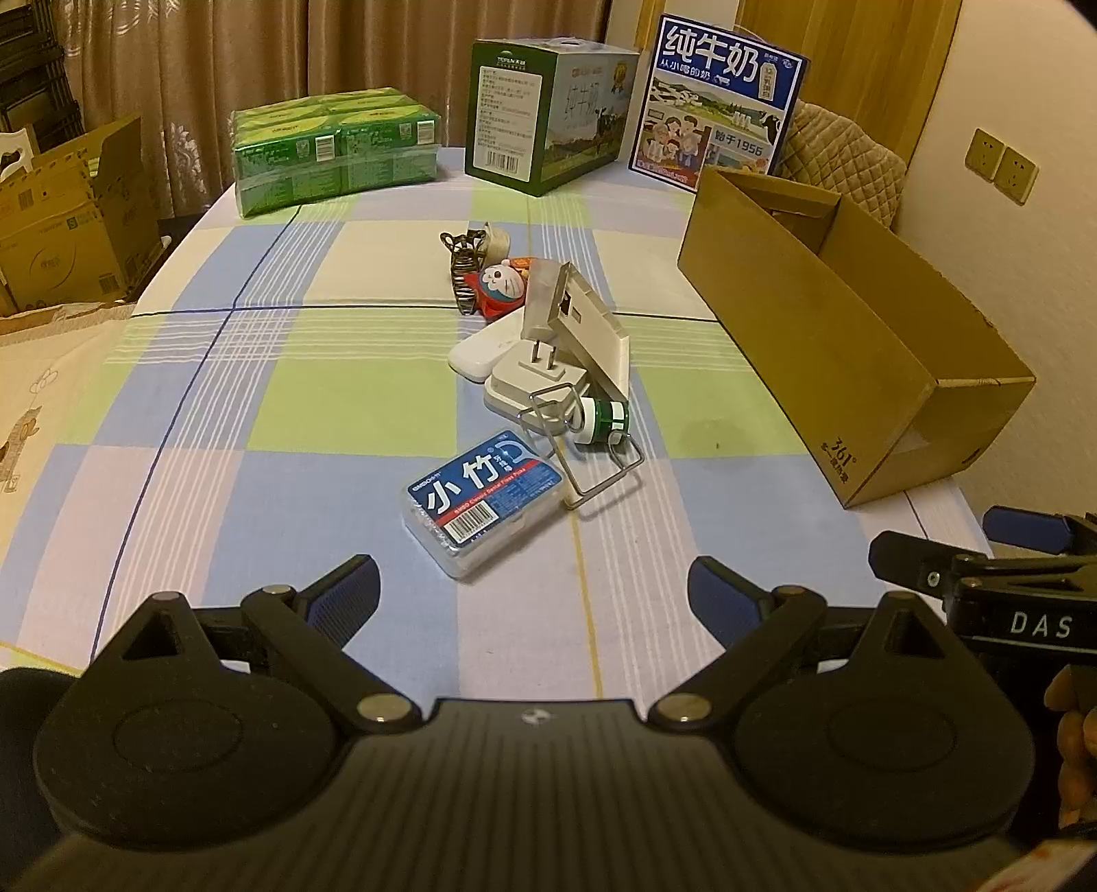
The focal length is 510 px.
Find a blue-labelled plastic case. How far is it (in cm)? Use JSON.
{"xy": [484, 499], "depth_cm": 27.3}
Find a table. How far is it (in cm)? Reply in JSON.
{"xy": [288, 385], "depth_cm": 35.4}
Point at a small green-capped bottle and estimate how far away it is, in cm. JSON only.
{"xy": [604, 420], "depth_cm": 33.1}
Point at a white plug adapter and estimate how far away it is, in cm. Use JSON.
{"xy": [535, 381], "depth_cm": 34.8}
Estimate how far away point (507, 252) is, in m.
0.45
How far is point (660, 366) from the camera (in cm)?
42.1
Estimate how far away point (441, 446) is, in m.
0.33
